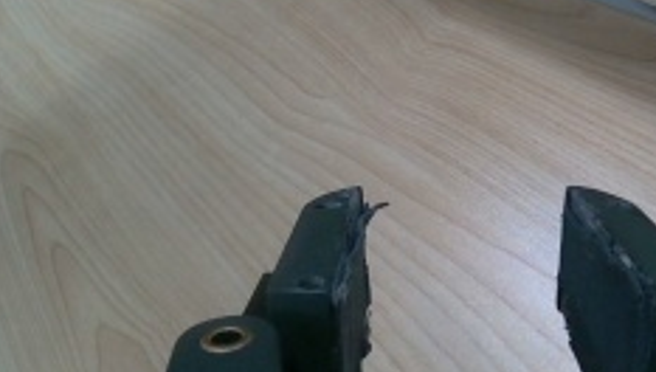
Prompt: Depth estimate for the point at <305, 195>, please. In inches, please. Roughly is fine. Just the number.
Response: 10

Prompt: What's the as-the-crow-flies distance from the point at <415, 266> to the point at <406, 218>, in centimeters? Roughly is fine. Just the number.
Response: 2

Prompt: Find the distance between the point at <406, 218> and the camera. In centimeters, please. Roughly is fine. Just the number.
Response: 22

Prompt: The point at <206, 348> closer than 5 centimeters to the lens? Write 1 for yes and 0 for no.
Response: 0

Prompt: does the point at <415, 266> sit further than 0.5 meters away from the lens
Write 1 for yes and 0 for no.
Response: 0

